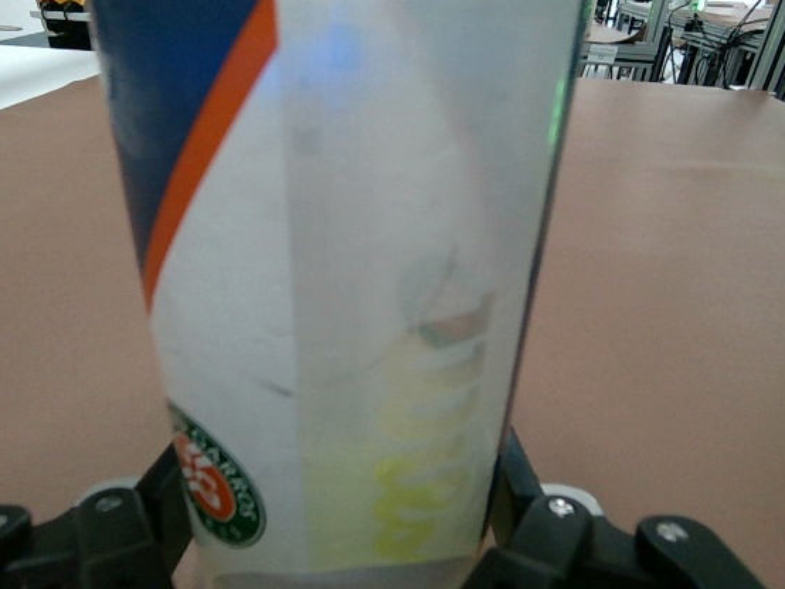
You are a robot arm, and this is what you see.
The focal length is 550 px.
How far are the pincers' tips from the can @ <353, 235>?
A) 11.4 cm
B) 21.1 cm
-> A)
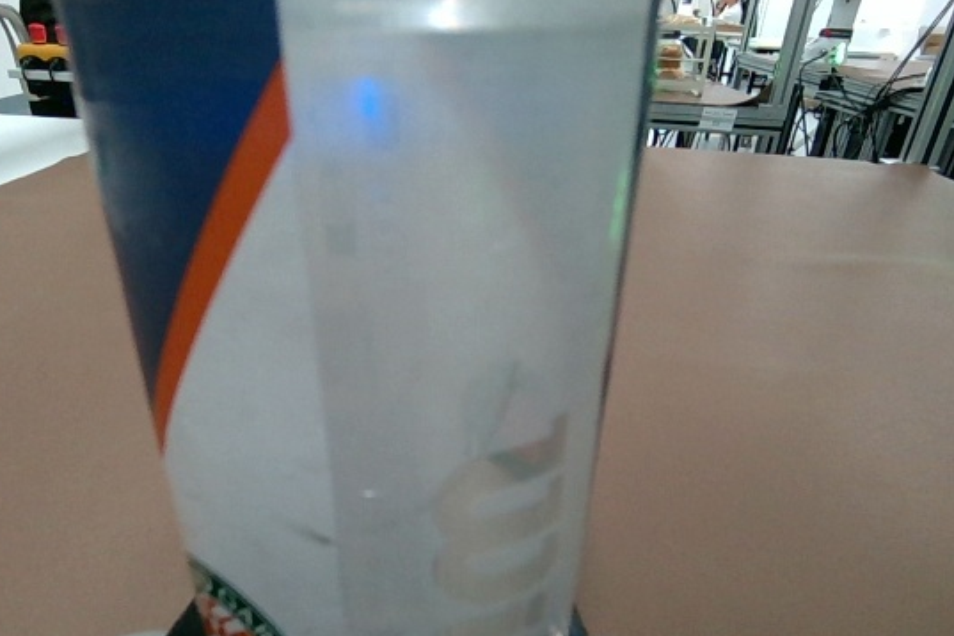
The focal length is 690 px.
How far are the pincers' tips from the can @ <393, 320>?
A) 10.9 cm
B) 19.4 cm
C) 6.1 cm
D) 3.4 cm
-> A)
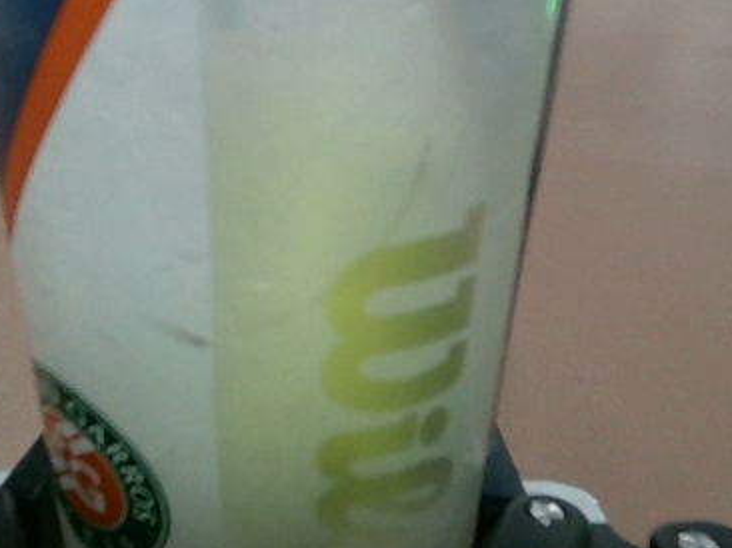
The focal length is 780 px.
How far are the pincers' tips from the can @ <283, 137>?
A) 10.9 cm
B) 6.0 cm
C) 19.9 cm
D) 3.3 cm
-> A)
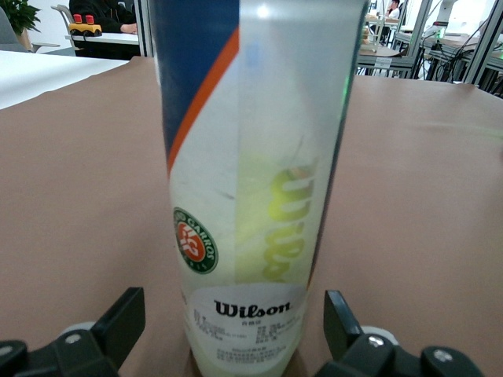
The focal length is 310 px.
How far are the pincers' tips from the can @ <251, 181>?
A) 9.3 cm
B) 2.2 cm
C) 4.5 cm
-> A)
